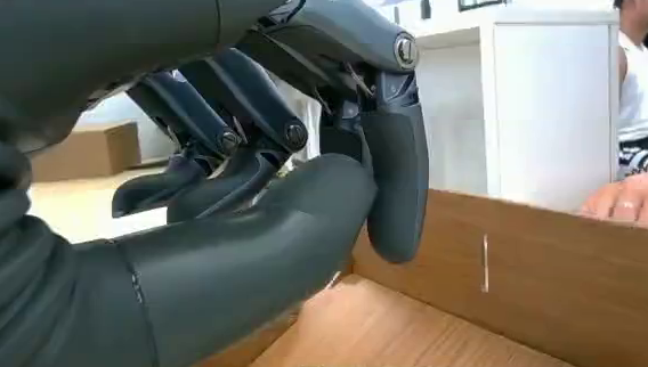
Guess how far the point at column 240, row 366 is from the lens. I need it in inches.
Approx. 10.1in.
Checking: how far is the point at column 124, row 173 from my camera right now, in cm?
Approx. 133.1cm.
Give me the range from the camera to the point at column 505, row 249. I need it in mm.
Approx. 199mm.
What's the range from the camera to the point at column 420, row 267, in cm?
Approx. 24.5cm.
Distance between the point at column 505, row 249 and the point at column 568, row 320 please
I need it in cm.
Approx. 3.6cm.
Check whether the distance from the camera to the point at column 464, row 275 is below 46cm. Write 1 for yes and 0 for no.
1
